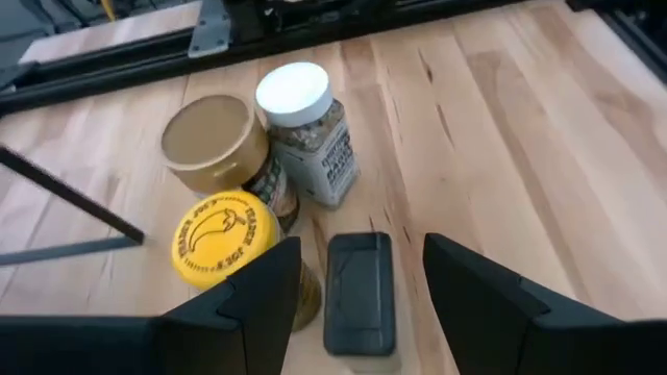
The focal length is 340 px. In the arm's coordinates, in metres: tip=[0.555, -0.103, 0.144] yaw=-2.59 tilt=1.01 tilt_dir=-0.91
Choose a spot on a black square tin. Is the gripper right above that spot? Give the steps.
Black square tin: pixel (359, 297)
Where the gripper would land: (380, 302)
Gap right in the picture ≈ -0.009 m
Gap up in the picture ≈ 0.002 m
Picture right, in the arm's axes = (cos(yaw), sin(yaw)) = (cos(-2.59), sin(-2.59)) = (-0.852, -0.524)
Picture up, in the arm's axes = (-sin(yaw), cos(yaw)) = (0.524, -0.852)
Move = gap right × picture right + gap up × picture up = -0.009 × (-0.852, -0.524) + 0.002 × (0.524, -0.852) = (0.009, 0.003) m
Goal = tip + move = (0.555, -0.103) + (0.009, 0.003) = (0.564, -0.100) m
Distance to move = √(0.009² + 0.003²) = 0.009 m
Lined up (within 0.02 m)? 0.009 < 0.02, so yes
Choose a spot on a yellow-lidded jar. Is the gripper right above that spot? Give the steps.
Yellow-lidded jar: pixel (225, 240)
Where the gripper would land: (380, 302)
Gap right in the picture ≈ -0.064 m
Gap up in the picture ≈ 0.022 m
Picture right, in the arm's axes = (cos(yaw), sin(yaw)) = (cos(-2.59), sin(-2.59)) = (-0.852, -0.524)
Picture up, in the arm's axes = (-sin(yaw), cos(yaw)) = (0.524, -0.852)
Move = gap right × picture right + gap up × picture up = -0.064 × (-0.852, -0.524) + 0.022 × (0.524, -0.852) = (0.066, 0.015) m
Goal = tip + move = (0.555, -0.103) + (0.066, 0.015) = (0.621, -0.088) m
Distance to move = √(0.066² + 0.015²) = 0.068 m
Lined up (within 0.02 m)? 0.068 ≥ 0.02, so no
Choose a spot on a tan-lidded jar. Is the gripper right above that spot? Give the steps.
Tan-lidded jar: pixel (214, 141)
Where the gripper would land: (380, 302)
Gap right in the picture ≈ -0.082 m
Gap up in the picture ≈ 0.084 m
Picture right, in the arm's axes = (cos(yaw), sin(yaw)) = (cos(-2.59), sin(-2.59)) = (-0.852, -0.524)
Picture up, in the arm's axes = (-sin(yaw), cos(yaw)) = (0.524, -0.852)
Move = gap right × picture right + gap up × picture up = -0.082 × (-0.852, -0.524) + 0.084 × (0.524, -0.852) = (0.114, -0.029) m
Goal = tip + move = (0.555, -0.103) + (0.114, -0.029) = (0.669, -0.132) m
Distance to move = √(0.114² + (-0.029)²) = 0.118 m
Lined up (within 0.02 m)? 0.118 ≥ 0.02, so no
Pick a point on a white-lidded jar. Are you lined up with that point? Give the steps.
White-lidded jar: pixel (303, 119)
Where the gripper would land: (380, 302)
Gap right in the picture ≈ -0.034 m
Gap up in the picture ≈ 0.100 m
Picture right, in the arm's axes = (cos(yaw), sin(yaw)) = (cos(-2.59), sin(-2.59)) = (-0.852, -0.524)
Picture up, in the arm's axes = (-sin(yaw), cos(yaw)) = (0.524, -0.852)
Move = gap right × picture right + gap up × picture up = -0.034 × (-0.852, -0.524) + 0.100 × (0.524, -0.852) = (0.081, -0.067) m
Goal = tip + move = (0.555, -0.103) + (0.081, -0.067) = (0.636, -0.170) m
Distance to move = √(0.081² + (-0.067)²) = 0.105 m
Lined up (within 0.02 m)? 0.105 ≥ 0.02, so no
